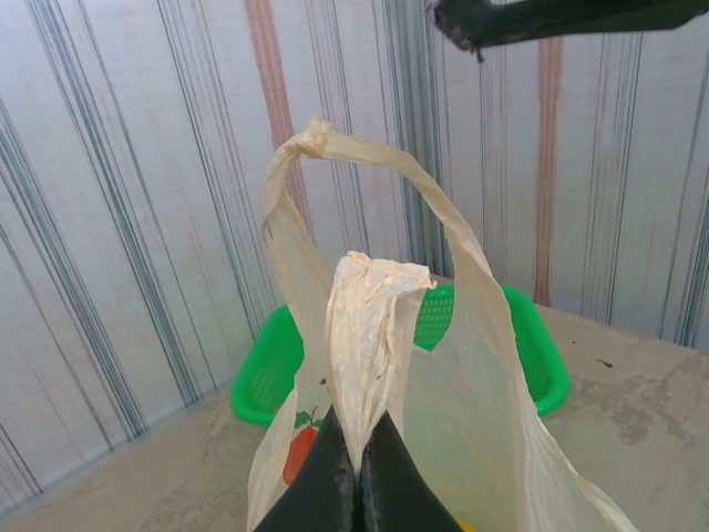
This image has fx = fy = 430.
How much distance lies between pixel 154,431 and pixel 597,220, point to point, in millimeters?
749
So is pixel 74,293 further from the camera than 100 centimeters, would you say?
nope
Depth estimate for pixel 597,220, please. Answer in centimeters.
68.0
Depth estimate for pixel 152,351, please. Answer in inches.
24.3
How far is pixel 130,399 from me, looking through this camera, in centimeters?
60.7
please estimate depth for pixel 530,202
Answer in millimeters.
754
